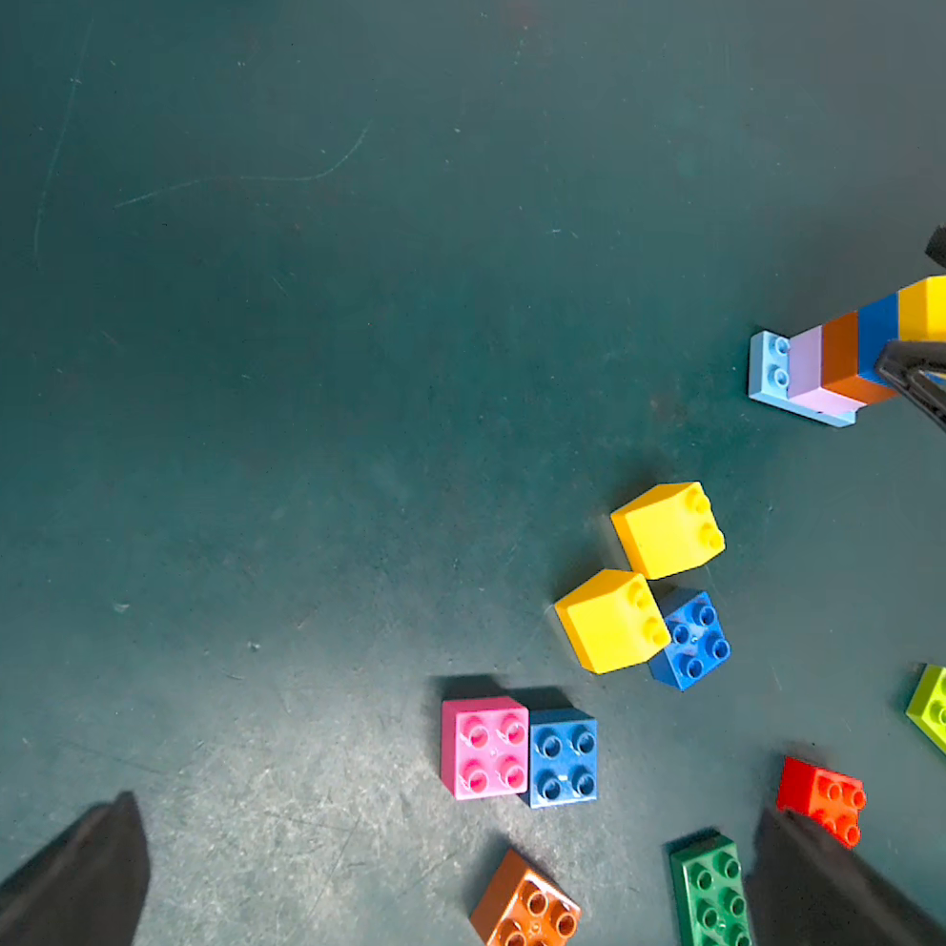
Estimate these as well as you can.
how far the small orange lego brick located at column 526, row 918 from gripper fingers Answer: 19.6 centimetres.
